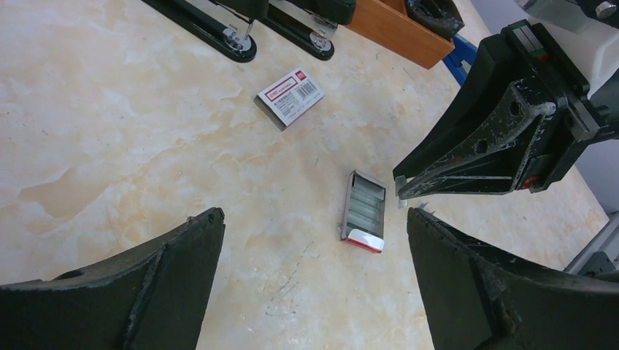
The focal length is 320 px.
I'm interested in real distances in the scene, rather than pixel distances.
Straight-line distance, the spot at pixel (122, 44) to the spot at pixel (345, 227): 23.7cm.
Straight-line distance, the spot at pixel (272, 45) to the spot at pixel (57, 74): 19.0cm.
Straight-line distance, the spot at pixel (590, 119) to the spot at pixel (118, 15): 33.0cm.
